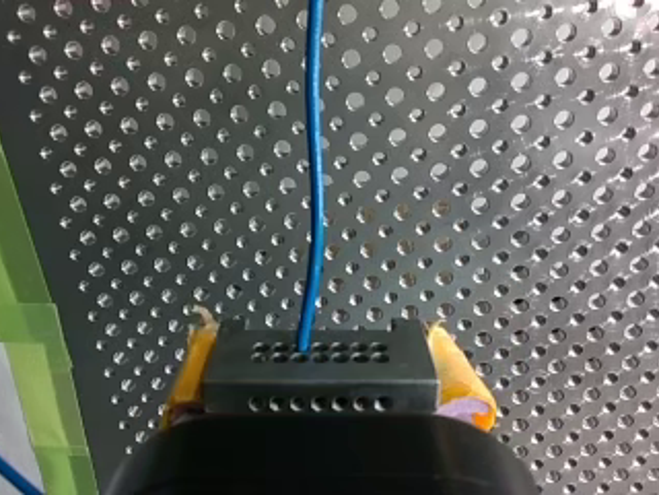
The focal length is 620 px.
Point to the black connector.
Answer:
[324, 392]

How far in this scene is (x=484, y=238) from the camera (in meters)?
0.336

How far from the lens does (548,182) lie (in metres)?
0.323

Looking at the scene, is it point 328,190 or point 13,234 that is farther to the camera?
point 13,234

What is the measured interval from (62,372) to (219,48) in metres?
0.227

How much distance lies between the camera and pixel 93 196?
1.128 feet

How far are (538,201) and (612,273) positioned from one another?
0.058 metres

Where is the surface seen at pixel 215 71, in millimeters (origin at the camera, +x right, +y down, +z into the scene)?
(-58, -89, 314)

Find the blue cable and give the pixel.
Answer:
[314,163]

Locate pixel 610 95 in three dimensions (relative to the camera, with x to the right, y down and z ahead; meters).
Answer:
(0.134, -0.072, 0.305)

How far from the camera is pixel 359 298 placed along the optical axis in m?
0.358

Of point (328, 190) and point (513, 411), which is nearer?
point (328, 190)

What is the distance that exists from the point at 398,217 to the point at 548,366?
125mm

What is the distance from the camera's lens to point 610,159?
0.318 metres

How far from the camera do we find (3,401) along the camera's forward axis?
1.321 ft

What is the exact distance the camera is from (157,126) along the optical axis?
1.072 ft

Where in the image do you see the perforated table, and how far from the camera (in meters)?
[540, 207], 0.327 meters

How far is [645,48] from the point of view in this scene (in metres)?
0.296

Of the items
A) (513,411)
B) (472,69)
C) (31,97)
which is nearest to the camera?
(472,69)

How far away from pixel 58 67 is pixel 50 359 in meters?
0.181
